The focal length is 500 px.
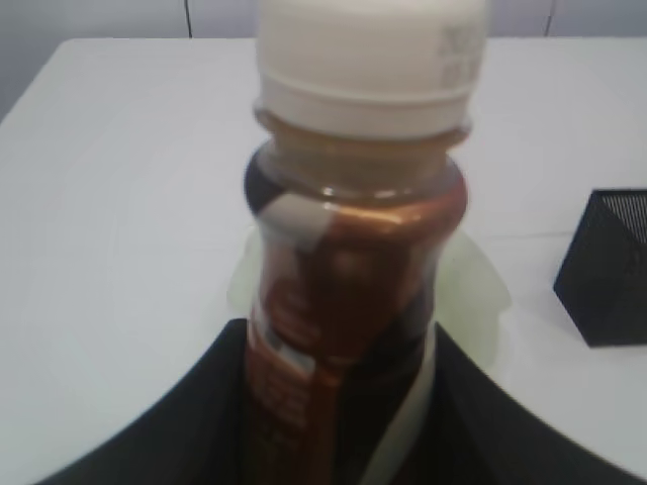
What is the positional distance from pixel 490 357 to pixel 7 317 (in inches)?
15.07

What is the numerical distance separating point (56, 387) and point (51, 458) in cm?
5.6

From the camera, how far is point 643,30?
1163mm

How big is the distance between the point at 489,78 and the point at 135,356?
2.451 feet

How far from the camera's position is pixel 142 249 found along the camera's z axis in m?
0.492

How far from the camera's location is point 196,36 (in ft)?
3.279

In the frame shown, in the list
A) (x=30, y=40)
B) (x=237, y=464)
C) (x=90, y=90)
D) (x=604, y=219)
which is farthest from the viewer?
(x=30, y=40)

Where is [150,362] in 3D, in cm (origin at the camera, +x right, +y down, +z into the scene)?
(-13.5, 10.5, 38.7)

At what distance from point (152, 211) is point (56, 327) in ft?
0.546

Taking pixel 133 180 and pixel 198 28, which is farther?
pixel 198 28

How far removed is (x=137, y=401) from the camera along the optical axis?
1.181 feet

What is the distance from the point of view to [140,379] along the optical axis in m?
0.375

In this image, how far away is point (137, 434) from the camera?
74 mm

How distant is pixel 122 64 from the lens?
862 millimetres

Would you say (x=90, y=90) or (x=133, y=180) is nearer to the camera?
(x=133, y=180)

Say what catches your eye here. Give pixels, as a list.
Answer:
- coffee [354,232]

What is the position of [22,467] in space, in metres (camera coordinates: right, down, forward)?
(-0.193, 0.154, 0.319)

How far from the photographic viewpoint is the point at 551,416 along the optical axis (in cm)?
36.6
